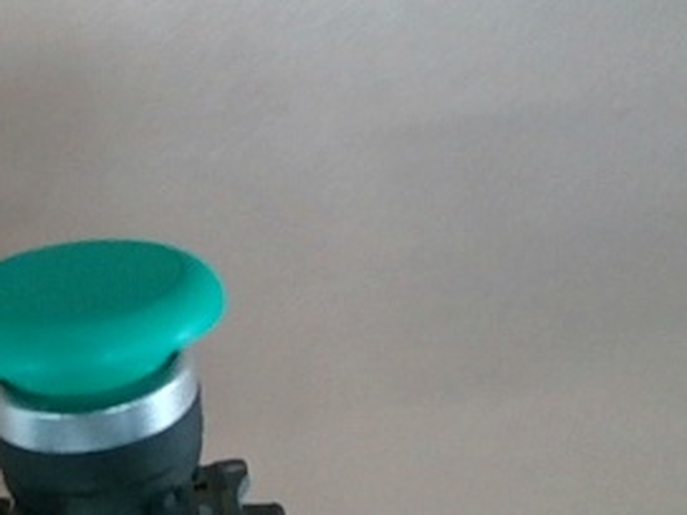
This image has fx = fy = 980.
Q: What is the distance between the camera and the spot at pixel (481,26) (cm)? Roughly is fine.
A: 27cm
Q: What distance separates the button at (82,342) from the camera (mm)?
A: 122mm
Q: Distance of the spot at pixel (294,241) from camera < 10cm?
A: no
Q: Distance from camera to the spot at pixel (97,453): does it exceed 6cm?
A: yes
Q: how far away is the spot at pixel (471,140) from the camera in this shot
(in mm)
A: 281mm
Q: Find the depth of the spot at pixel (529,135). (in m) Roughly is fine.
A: 0.28m
